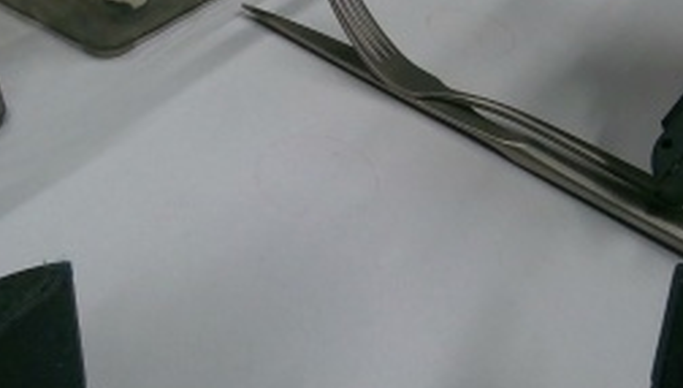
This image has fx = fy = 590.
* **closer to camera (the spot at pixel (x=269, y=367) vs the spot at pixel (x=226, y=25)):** The spot at pixel (x=269, y=367).
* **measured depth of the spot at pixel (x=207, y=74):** 22.0 cm.
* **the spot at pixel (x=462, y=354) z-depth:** 15.2 cm.
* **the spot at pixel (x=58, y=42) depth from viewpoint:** 22.0 cm.
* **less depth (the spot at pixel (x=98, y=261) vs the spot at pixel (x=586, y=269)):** The spot at pixel (x=98, y=261).
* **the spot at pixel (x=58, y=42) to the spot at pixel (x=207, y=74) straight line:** 5.8 cm.
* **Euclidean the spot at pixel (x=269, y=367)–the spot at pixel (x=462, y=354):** 5.0 cm.
